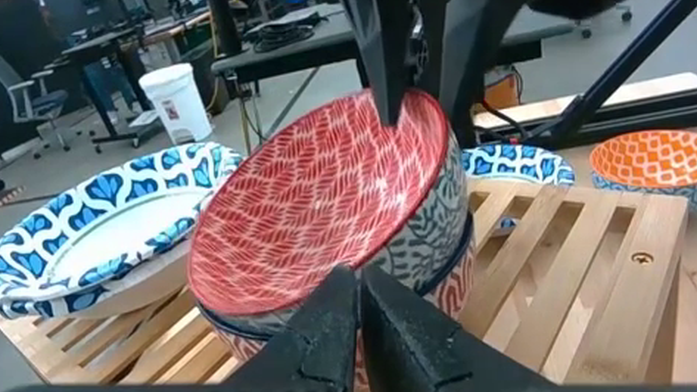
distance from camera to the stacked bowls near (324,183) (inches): 9.0
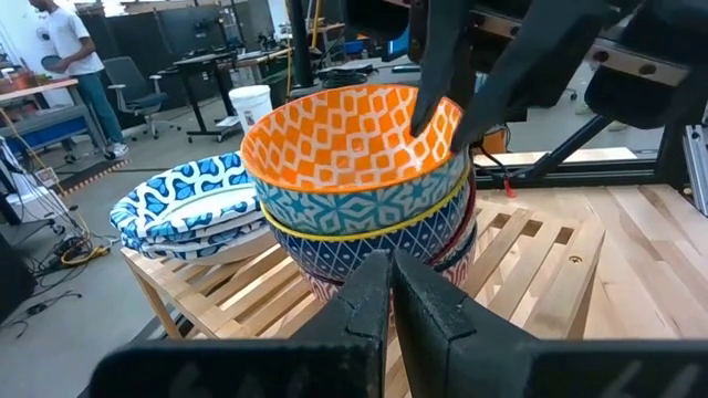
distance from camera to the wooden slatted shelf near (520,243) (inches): 12.3
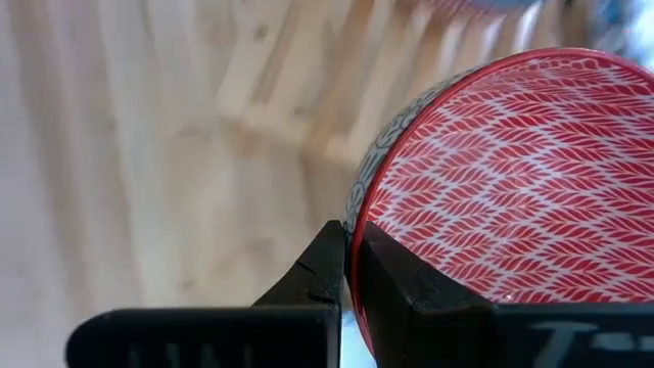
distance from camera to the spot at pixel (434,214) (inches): 5.6
